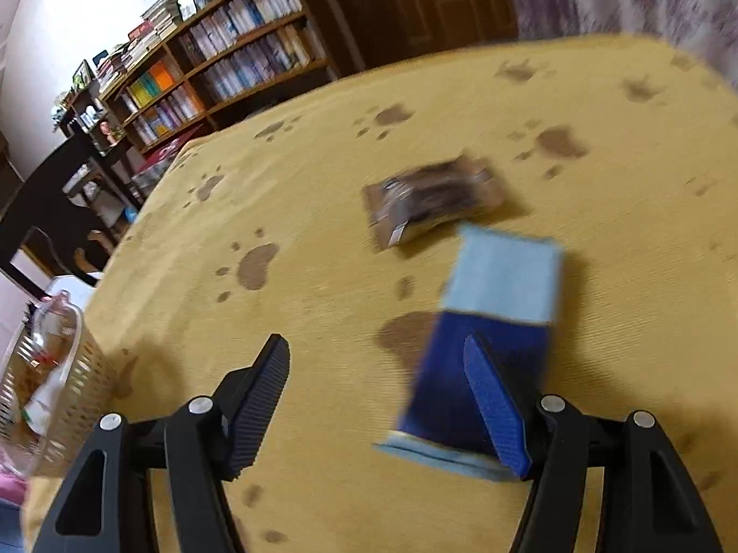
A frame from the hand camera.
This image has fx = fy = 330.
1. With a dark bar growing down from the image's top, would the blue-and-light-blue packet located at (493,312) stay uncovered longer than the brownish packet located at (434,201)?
yes
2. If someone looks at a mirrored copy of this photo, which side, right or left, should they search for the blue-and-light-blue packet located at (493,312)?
left
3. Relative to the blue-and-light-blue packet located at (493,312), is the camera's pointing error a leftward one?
yes
